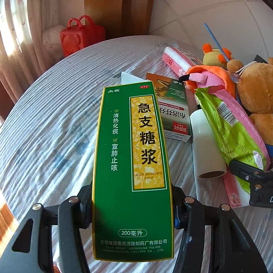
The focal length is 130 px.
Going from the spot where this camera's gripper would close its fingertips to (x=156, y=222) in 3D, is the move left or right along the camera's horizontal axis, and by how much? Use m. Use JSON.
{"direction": "right", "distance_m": 0.019}

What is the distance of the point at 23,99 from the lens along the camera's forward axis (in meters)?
0.204

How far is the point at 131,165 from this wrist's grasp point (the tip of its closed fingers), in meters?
0.046

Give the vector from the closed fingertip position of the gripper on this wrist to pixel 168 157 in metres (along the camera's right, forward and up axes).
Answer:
(0.051, 0.044, 0.011)

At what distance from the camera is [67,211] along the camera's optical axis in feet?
0.190

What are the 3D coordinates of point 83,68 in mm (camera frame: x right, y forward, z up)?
(-128, 269, 171)

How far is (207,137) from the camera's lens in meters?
0.157

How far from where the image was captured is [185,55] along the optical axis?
0.263 metres

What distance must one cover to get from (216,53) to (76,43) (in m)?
0.602

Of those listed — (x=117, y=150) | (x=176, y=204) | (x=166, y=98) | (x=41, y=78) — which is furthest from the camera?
(x=41, y=78)

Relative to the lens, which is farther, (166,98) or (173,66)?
(173,66)

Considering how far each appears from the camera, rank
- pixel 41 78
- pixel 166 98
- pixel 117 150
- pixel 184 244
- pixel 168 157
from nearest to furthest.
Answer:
pixel 184 244
pixel 117 150
pixel 168 157
pixel 166 98
pixel 41 78

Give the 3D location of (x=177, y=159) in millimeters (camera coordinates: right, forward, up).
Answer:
(58, 173, -32)

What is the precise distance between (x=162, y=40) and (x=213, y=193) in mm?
621

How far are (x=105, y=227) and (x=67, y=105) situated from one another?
8.00 inches

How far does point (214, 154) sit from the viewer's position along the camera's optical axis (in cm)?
14.5

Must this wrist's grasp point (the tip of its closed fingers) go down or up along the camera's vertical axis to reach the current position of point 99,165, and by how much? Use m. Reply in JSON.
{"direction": "up", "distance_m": 0.019}

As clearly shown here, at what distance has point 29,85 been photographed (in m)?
0.833

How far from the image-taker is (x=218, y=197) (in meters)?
0.148

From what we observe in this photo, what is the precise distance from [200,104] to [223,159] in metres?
0.080

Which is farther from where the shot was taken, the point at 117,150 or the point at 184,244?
the point at 117,150

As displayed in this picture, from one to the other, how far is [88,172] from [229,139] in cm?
18.2

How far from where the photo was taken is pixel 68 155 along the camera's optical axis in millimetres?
156

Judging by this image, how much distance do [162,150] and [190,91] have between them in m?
0.226

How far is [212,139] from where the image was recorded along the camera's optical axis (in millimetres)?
153

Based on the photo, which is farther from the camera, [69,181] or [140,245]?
[69,181]

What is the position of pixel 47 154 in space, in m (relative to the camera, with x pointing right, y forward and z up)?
(-0.126, 0.152, -0.025)
